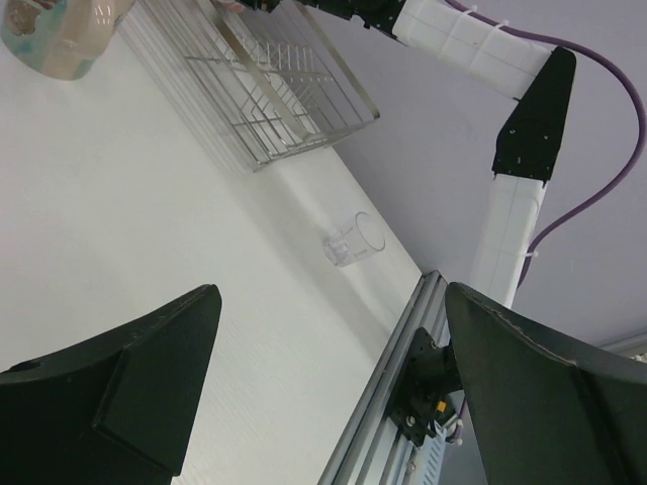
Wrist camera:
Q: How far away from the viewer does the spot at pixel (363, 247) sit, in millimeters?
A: 550
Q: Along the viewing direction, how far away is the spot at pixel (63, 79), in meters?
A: 0.390
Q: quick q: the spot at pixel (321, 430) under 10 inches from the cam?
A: No
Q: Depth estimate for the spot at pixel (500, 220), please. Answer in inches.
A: 18.0
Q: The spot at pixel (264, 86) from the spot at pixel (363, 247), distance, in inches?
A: 9.6
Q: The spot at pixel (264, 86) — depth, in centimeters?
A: 46.4
